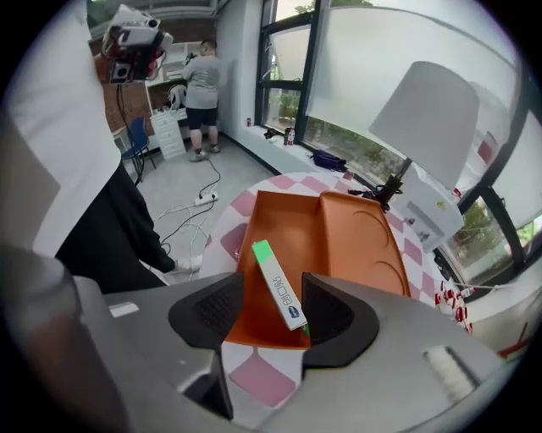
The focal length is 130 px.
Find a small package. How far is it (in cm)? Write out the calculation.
Location: (277, 286)
Edge pixels: (269, 291), (288, 282)
Apparent span = √((288 − 269)² + (291 − 282)²) = 21 px
Actual span ≈ 2.1 cm
Depth = focal length × actual span ÷ apparent span = 130 × 2.1 ÷ 21 = 13.0 cm
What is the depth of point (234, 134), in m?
2.10
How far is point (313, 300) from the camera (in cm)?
7.8
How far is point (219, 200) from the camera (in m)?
1.27
